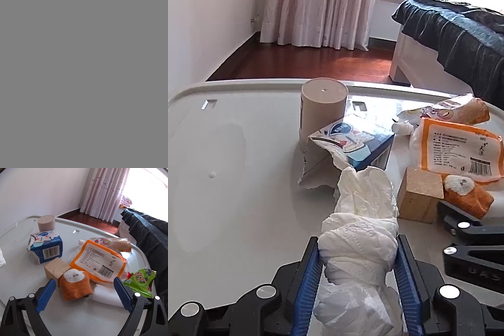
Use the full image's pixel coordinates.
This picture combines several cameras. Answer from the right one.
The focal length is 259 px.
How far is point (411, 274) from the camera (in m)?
0.089
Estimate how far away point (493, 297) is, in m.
0.181
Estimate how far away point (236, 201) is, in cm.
21.5
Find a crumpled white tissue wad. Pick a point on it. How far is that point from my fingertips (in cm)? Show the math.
Where the fingertips would meet: at (359, 250), depth ≈ 13.1 cm
Crumpled white tissue wad: at (357, 266), depth ≈ 9.9 cm
Ahead = object depth - fingertip depth = 9.9 - 13.1 = -3.2 cm
Right of the fingertips ≈ 0.0 cm
Down from the fingertips ≈ -0.1 cm
Distance = √(ahead² + right² + down²) = √((-3.2)² + 0.0² + (-0.1)²) = 3.2 cm
